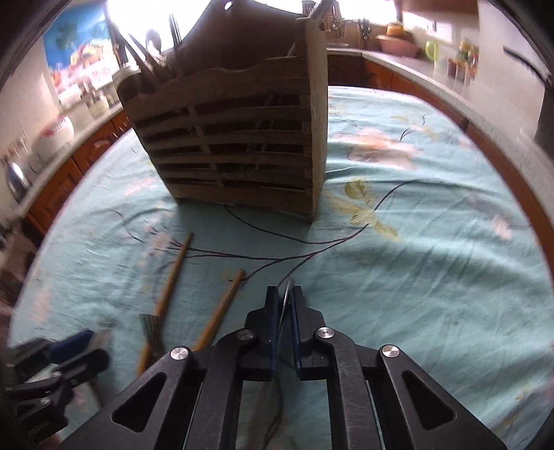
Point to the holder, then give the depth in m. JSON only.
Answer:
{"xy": [239, 138], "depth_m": 0.112}

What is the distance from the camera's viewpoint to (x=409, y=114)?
10.23 inches

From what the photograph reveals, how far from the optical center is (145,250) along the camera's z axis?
0.154 m

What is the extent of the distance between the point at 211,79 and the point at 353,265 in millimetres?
134

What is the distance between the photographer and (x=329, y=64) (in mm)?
796

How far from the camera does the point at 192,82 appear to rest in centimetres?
8.6

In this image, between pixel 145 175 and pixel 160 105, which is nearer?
pixel 160 105

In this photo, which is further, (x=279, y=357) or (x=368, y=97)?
(x=368, y=97)

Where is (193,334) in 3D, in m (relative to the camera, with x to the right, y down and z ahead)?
(-0.052, 0.059, 0.110)

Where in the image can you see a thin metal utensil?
(285, 305)

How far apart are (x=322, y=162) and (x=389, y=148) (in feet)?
0.374

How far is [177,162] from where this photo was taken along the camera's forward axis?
0.140m

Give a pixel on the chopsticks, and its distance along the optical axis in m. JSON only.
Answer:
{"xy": [173, 273], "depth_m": 0.135}

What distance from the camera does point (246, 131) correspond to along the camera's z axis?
0.106 m

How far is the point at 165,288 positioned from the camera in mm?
128

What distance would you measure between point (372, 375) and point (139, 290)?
15.7 cm

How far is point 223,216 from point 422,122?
0.319 meters

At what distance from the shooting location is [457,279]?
0.106 meters

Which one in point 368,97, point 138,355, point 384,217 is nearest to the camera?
point 138,355

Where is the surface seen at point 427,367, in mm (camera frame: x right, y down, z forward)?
(81, 72, 80)
